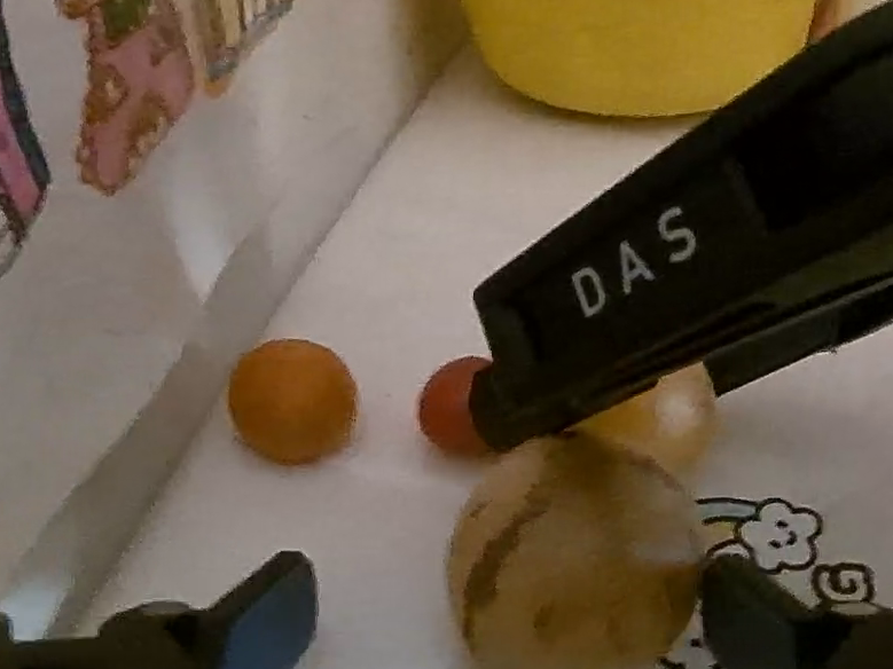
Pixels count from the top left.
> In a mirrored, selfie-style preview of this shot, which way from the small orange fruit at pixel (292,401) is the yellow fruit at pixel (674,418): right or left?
left
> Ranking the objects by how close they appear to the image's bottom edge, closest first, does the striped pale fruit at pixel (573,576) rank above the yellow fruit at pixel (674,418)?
yes
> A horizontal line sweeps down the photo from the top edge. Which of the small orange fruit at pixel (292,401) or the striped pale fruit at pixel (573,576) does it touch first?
the small orange fruit
